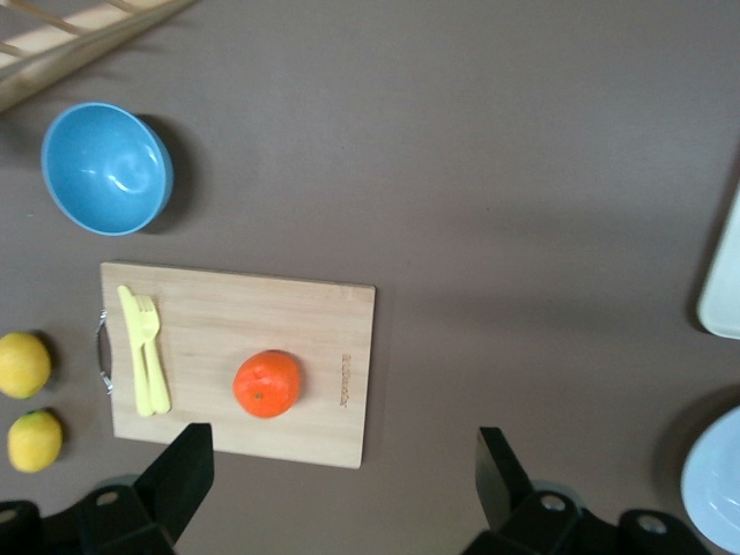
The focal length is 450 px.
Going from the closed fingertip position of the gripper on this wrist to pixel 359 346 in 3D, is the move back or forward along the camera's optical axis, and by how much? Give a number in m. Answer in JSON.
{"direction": "forward", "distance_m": 0.368}

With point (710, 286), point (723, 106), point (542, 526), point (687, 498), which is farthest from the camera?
point (687, 498)

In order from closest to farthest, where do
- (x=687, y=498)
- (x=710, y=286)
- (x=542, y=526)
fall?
(x=542, y=526)
(x=710, y=286)
(x=687, y=498)

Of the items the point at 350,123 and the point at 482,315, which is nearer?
the point at 350,123

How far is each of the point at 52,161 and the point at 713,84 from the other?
683 millimetres

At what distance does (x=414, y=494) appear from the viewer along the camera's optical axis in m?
0.588

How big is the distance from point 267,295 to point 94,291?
22.8 centimetres

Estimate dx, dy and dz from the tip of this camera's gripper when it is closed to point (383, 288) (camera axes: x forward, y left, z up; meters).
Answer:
(0.360, -0.022, 0.055)

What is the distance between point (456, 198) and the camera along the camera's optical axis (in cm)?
49.3

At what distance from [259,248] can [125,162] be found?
175mm

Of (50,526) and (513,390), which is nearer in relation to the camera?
(50,526)

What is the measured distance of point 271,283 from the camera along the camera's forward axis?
0.522m

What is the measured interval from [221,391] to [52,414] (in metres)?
0.253

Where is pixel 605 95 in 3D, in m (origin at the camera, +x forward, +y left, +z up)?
(0.456, -0.238, 0.192)

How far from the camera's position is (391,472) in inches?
22.92

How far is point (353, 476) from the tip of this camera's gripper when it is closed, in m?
0.467

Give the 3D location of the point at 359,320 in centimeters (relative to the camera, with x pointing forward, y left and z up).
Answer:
(52.4, 1.7, -4.5)

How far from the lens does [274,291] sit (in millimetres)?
524

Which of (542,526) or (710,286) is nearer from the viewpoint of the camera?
(542,526)

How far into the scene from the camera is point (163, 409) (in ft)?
1.872

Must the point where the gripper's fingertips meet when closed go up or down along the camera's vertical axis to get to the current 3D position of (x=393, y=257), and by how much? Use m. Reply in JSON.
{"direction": "up", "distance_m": 0.091}

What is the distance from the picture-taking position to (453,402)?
551 mm

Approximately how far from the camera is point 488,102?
1.531 feet

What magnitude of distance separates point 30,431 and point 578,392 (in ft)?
2.266

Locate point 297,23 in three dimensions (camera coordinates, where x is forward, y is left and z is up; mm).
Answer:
(463, 79, 270)

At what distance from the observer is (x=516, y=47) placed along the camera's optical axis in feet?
1.483

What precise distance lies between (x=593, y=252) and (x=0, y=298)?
729 millimetres
